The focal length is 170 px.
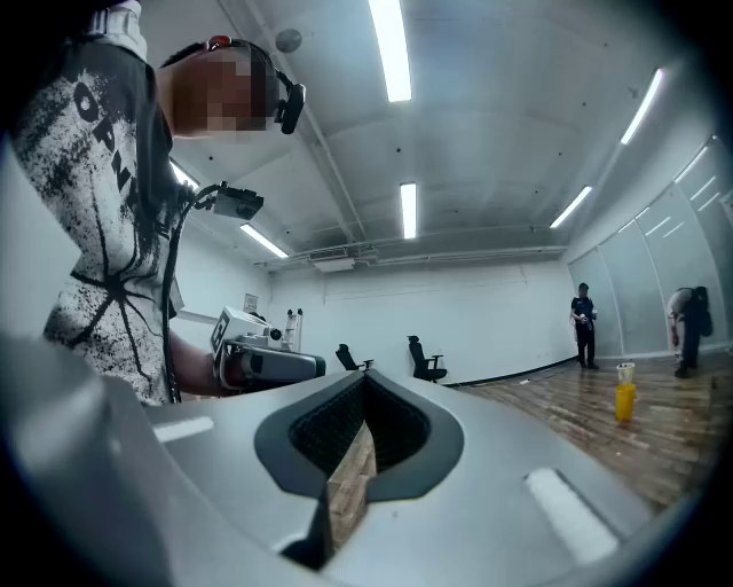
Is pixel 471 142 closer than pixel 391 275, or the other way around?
pixel 471 142

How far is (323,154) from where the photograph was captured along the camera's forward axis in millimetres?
2133

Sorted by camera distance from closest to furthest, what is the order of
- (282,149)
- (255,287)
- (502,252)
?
(282,149)
(502,252)
(255,287)

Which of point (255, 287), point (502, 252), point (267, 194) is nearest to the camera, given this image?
point (267, 194)

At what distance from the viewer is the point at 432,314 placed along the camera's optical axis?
3700 millimetres

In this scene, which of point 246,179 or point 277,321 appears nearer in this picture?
point 246,179

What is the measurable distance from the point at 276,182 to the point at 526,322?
18.962 feet

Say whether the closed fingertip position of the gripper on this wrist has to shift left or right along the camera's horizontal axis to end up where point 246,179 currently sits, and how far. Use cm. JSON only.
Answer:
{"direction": "left", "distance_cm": 191.7}

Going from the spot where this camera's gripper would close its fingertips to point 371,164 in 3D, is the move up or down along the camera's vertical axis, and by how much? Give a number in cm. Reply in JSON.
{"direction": "up", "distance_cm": 200.0}

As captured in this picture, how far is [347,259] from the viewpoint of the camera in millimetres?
3854

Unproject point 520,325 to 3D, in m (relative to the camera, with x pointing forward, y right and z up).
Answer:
(3.129, 3.513, -0.870)

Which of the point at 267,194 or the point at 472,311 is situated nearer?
the point at 267,194

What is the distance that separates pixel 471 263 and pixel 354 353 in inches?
138.78

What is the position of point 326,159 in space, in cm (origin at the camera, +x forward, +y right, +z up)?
(222.7, -58.2, 189.7)

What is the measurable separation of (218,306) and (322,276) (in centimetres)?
265.8

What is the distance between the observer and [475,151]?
2.125m

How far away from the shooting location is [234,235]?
3248mm

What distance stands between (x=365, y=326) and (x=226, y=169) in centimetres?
404.1

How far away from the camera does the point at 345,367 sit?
3334 millimetres

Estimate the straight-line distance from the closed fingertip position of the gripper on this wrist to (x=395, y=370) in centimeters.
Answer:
390.9

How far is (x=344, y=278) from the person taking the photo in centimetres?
447.0

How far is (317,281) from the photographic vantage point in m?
4.615

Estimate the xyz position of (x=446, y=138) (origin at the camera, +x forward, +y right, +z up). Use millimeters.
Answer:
(1983, 1197, 2221)

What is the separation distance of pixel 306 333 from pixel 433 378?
3145 mm

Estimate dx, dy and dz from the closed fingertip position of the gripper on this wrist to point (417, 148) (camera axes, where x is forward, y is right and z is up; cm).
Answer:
(207.4, 79.3, 216.5)

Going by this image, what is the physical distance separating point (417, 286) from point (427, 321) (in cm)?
85.7

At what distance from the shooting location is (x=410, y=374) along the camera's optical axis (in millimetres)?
3437
